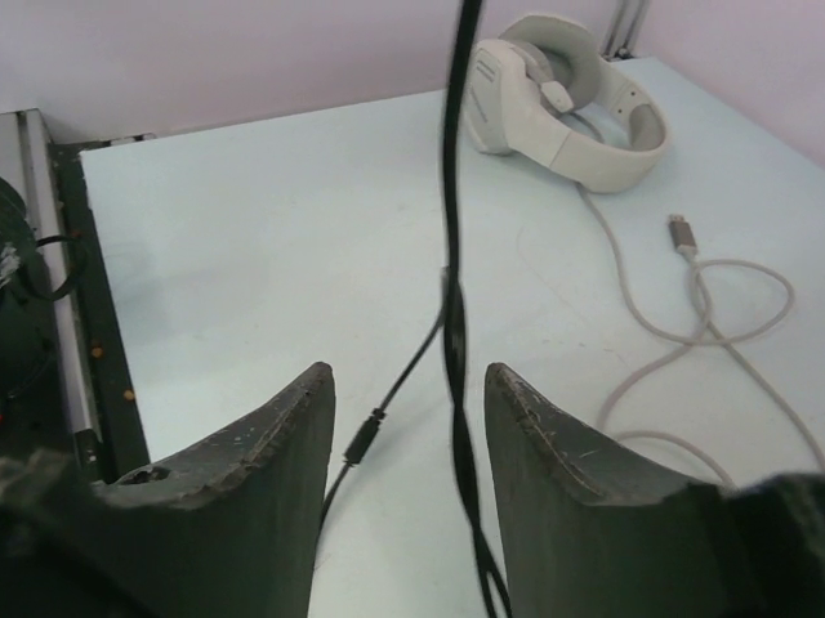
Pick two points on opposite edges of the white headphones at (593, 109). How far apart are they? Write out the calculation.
Real size ~ 19.9 cm
Opposite edges: (471, 66), (669, 137)
Apparent size = sqrt((669 - 471)**2 + (137 - 66)**2) = 210 px
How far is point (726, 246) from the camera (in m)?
0.493
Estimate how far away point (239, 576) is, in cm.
6.9
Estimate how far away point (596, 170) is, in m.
0.483
